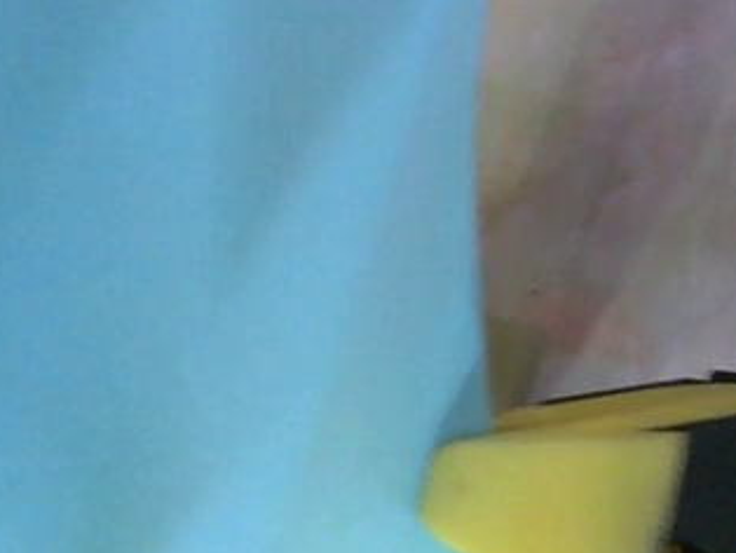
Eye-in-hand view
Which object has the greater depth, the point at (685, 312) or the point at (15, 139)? the point at (685, 312)
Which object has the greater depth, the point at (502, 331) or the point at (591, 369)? the point at (591, 369)
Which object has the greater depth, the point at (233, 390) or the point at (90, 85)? the point at (233, 390)
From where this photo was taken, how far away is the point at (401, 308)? 0.144 m
